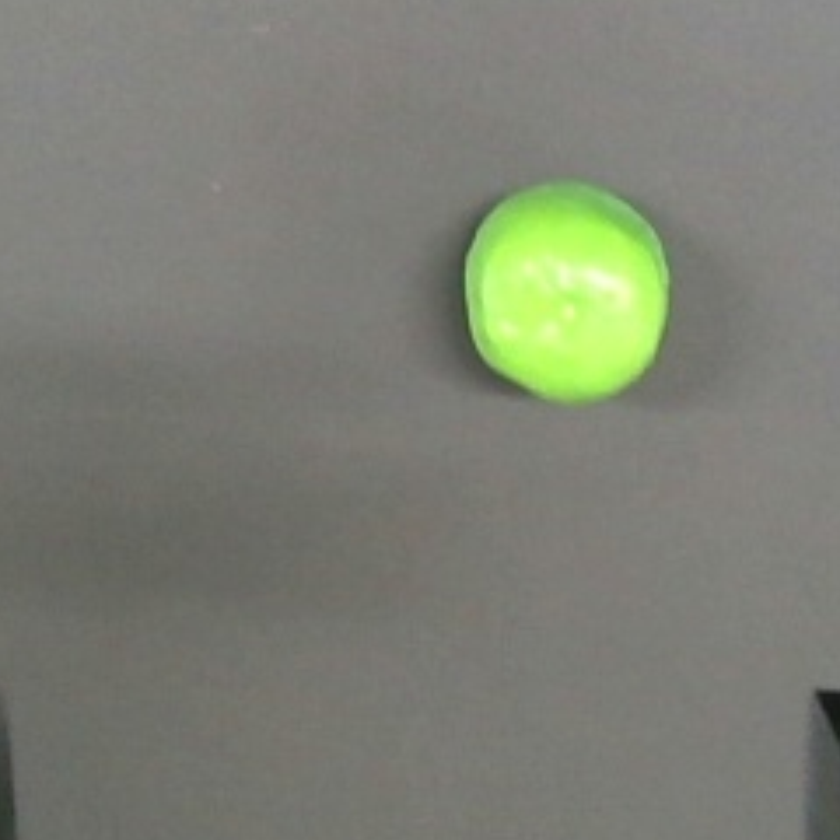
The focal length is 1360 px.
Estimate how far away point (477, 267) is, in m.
0.483
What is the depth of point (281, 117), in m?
0.528
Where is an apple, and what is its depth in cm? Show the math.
Pixel: (565, 288)
Opposite edges: (567, 183), (567, 404)
Apparent size = 404 - 183 = 221 px
Real size ~ 7.8 cm
Distance = focal length * real size / apparent size = 1360 * 7.8 / 221 = 48.0 cm
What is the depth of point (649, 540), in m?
0.549
